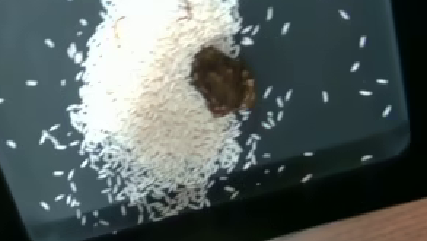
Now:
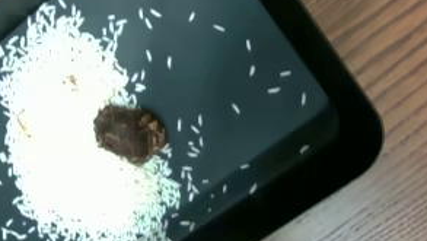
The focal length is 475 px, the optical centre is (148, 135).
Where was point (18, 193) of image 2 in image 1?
[77, 101]
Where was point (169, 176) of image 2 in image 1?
[236, 138]
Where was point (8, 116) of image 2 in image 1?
[103, 17]
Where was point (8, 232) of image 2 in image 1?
[47, 137]
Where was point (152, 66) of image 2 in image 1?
[267, 25]
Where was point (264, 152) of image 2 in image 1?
[331, 148]
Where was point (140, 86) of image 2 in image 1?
[248, 41]
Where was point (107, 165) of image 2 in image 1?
[185, 105]
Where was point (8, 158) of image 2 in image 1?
[83, 61]
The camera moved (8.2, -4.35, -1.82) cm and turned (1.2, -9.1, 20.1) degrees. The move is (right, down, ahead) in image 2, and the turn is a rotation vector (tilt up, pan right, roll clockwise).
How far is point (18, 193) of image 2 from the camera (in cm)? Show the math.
Match in image 1: (77, 101)
Lens distortion: small
With the camera's turn undone = (77, 101) rotated by (-1.2, 9.1, -20.1) degrees = (146, 124)
Disparity in x = 146 - 18 = 128 px
Pixels from centre = 146 - 148 = -2 px
Depth = (focal length × move right - pixels from centre × move ahead) / disparity = (475 × 8.2 - (-2) × (-1.82)) / 128 = (3895 - 3.64) / 128 = 3891.36 / 128 = 30.4 cm
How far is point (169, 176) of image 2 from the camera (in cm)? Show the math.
Match in image 1: (236, 138)
Lens distortion: small
With the camera's turn undone = (236, 138) rotated by (-1.2, 9.1, -20.1) degrees = (313, 103)
Disparity in x = 313 - 169 = 144 px
Pixels from centre = 313 - 148 = 165 px
Depth = (focal length × move right - pixels from centre × move ahead) / disparity = (475 × 8.2 - 165 × (-1.82)) / 144 = (3895 - (-300.3)) / 144 = 4195.3 / 144 = 29.1 cm
